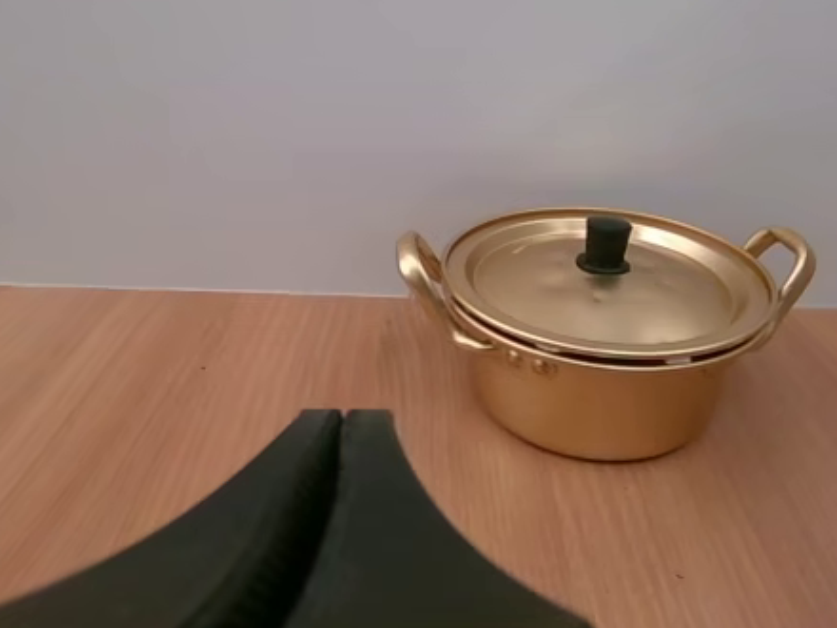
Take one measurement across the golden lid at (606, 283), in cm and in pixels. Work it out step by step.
Actual span ≈ 16.6 cm
Edges: (443, 263), (775, 305)
Span in the image = sqrt((775 - 443)^2 + (305 - 263)^2) = 335 px
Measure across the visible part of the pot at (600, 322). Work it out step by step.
Actual span ≈ 12.6 cm
Edges: (606, 210), (606, 459)
Span in the image = 459 - 210 = 249 px
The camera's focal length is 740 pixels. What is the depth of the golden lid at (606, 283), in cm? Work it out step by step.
Distance from the camera = focal length * actual span / span in the image = 740 * 16.6 / 335 = 36.7 cm
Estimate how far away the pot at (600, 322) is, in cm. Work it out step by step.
Distance from the camera = focal length * actual span / span in the image = 740 * 12.6 / 249 = 37.4 cm
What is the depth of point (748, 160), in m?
0.47
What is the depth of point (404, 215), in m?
0.50
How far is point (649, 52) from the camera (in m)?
0.44
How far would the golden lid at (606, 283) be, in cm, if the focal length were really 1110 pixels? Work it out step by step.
Distance from the camera = focal length * actual span / span in the image = 1110 * 16.6 / 335 = 55.0 cm
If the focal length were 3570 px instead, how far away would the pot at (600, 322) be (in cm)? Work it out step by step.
Distance from the camera = focal length * actual span / span in the image = 3570 * 12.6 / 249 = 180.7 cm
